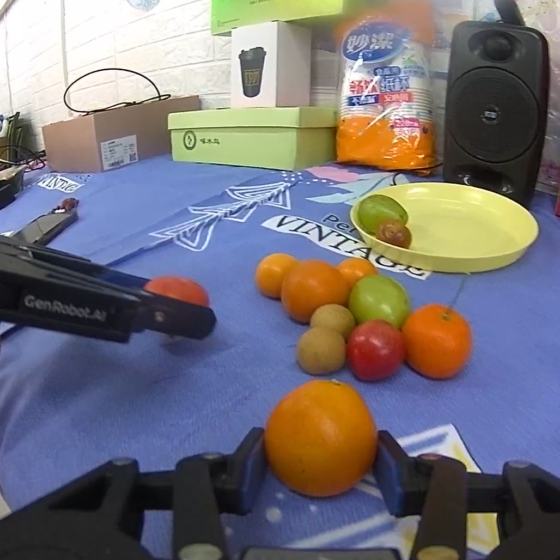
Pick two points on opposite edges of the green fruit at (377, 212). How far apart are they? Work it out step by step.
True size ≈ 4.3 cm
Edge pixels: (357, 219), (401, 205)
Size in the image = √((401 − 357)² + (219 − 205)²) = 46 px
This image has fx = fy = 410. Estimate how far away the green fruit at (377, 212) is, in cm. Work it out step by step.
Depth = focal length × true size ÷ size in the image = 410 × 4.3 ÷ 46 = 38.3 cm
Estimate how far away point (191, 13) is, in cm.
62.8
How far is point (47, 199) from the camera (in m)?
0.556
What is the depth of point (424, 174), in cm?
51.8
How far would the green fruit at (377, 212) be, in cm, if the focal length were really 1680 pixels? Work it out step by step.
Depth = focal length × true size ÷ size in the image = 1680 × 4.3 ÷ 46 = 157.0 cm
